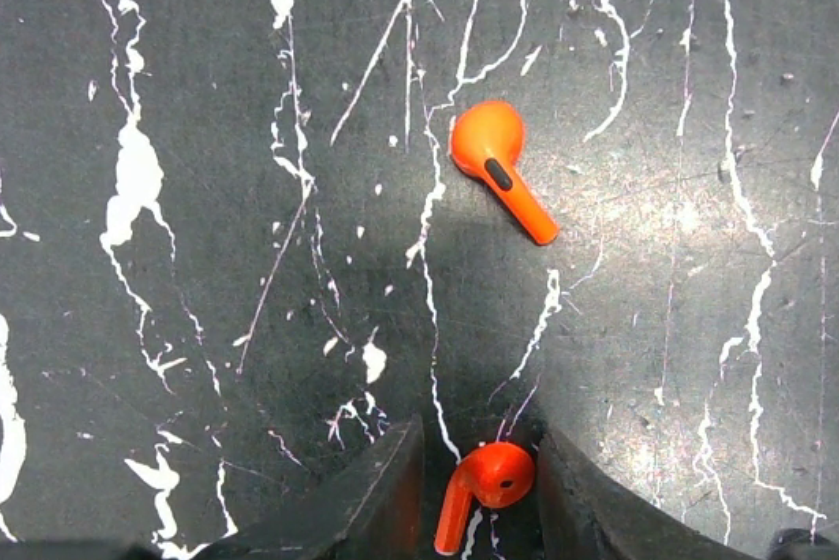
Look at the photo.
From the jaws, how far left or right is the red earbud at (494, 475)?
0.4 cm to the right
